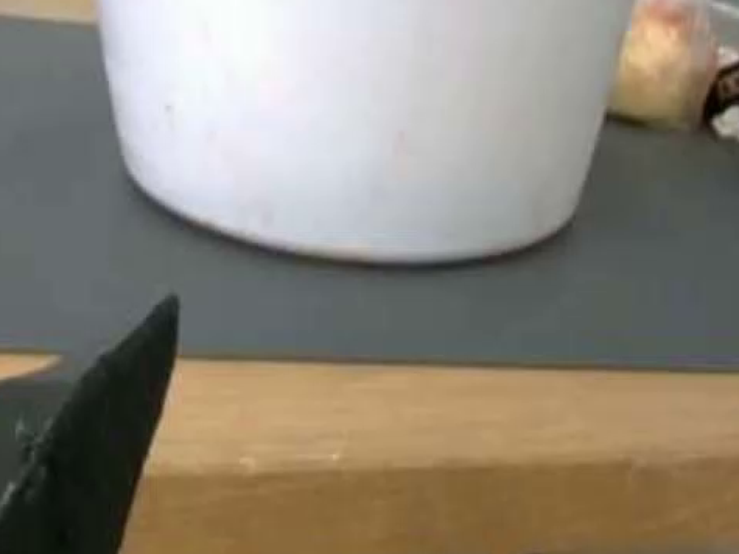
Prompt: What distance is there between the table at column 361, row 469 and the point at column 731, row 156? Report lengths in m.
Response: 0.331 metres

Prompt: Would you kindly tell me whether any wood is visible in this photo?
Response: Yes, there is wood.

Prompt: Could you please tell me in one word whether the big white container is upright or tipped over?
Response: Upright

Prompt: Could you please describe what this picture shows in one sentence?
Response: A large white container stands on a dark grey surface with a light wooden edge, with a dark pointed gripper finger at the lower left and some partly visible items at the upper right.

